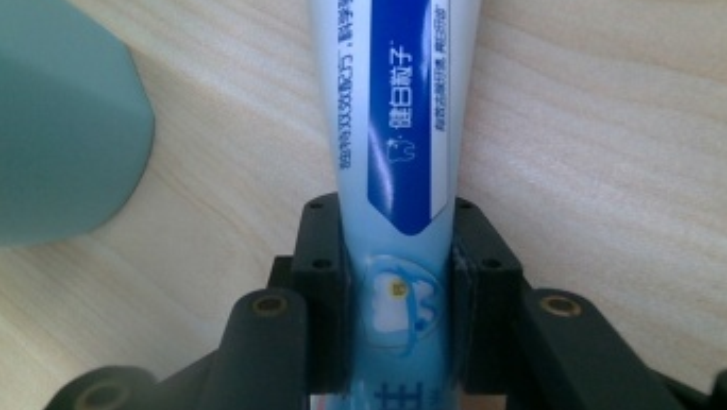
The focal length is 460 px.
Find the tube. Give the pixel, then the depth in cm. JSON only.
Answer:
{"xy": [396, 109], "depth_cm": 7.8}

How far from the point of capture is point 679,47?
0.349 ft

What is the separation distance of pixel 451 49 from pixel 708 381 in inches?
3.51

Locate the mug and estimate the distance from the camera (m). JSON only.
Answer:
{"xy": [3, 109], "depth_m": 0.090}

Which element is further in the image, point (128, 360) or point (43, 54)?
point (128, 360)

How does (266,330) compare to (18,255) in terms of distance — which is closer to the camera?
(266,330)

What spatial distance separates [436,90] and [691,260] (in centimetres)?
7.2

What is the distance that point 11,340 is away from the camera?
14.8cm

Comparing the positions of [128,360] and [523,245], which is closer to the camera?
[523,245]

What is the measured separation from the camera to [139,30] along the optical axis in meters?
0.14

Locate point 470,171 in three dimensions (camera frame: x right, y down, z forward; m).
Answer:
(0.027, -0.008, 0.116)

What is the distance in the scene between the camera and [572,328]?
0.215 ft

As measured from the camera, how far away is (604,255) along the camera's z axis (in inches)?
4.23

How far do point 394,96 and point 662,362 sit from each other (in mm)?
84

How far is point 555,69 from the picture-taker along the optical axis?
0.369 feet

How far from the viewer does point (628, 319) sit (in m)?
0.10

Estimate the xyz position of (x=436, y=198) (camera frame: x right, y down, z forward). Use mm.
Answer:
(13, -1, 82)

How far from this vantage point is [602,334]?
6.4 centimetres

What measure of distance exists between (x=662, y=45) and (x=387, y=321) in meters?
0.09
